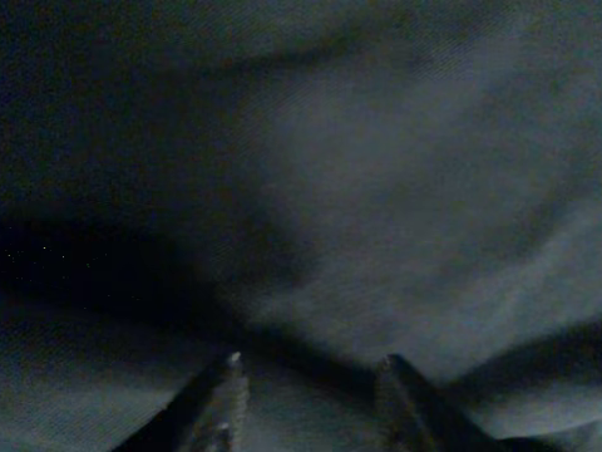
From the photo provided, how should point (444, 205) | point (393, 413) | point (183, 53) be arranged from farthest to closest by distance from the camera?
point (444, 205) > point (183, 53) > point (393, 413)

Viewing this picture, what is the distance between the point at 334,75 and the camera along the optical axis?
0.367ft

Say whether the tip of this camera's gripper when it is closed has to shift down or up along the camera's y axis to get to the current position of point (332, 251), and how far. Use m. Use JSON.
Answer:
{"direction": "up", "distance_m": 0.027}

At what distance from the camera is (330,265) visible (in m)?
0.12

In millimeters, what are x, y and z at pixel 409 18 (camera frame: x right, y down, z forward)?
(30, -58, 112)

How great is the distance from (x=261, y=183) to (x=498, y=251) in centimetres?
8.0

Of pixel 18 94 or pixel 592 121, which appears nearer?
pixel 18 94

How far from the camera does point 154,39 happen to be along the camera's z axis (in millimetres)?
102

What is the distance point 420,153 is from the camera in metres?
0.12

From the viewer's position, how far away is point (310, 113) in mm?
113

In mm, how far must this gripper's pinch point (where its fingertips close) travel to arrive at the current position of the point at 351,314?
34

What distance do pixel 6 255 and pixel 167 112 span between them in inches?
2.14

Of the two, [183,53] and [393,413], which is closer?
[393,413]

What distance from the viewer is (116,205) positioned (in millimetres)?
108

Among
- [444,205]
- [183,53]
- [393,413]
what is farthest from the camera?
[444,205]

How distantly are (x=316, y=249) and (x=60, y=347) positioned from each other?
0.07 meters

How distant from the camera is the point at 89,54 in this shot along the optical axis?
3.93 inches

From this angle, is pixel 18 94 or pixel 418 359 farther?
pixel 418 359

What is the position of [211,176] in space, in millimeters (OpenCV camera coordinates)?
(-24, -14, 112)

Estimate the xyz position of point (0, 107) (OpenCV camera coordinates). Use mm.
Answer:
(-72, -28, 98)

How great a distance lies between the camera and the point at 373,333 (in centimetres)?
12.7

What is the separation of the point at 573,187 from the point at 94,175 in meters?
0.14

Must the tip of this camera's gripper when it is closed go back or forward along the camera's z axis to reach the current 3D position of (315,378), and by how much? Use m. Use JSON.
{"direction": "forward", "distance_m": 0.029}

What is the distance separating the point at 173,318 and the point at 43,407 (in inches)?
1.61

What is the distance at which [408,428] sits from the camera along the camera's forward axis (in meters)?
0.07

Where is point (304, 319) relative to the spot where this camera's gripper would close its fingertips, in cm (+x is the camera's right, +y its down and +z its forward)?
(-0.1, -0.6, 2.8)

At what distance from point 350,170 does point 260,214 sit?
2.9cm
